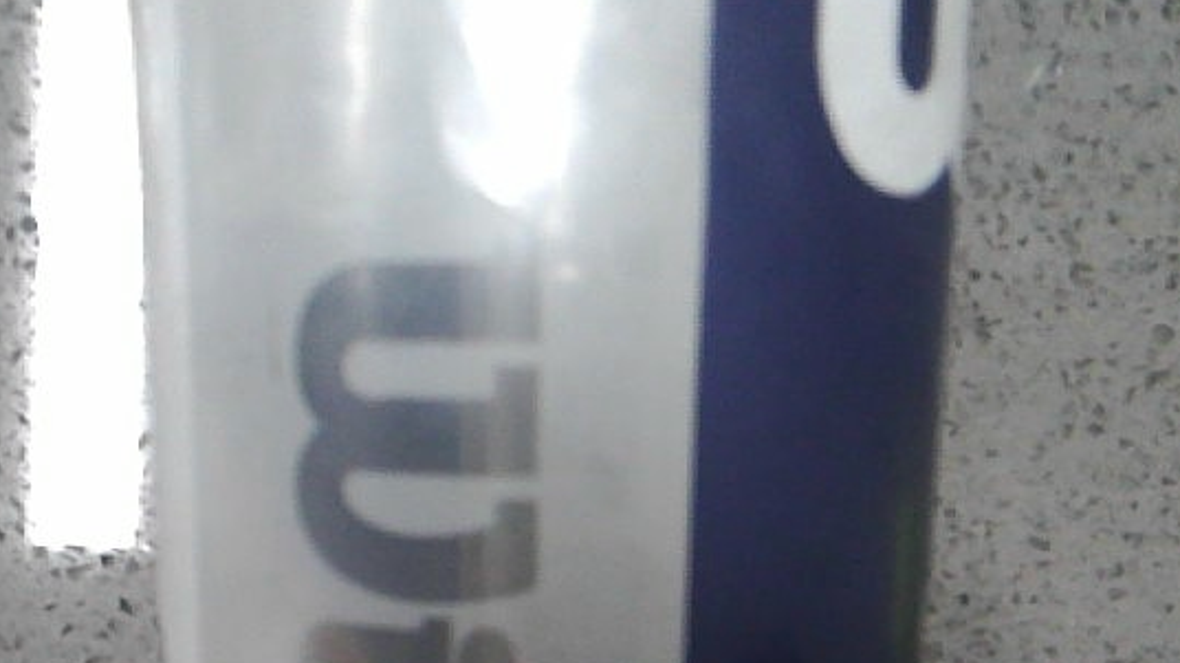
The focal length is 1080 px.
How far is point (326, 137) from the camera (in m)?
0.061
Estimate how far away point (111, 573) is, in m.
0.151
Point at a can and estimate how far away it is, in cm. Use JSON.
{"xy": [549, 252], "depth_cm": 6.0}
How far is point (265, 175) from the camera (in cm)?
6.3
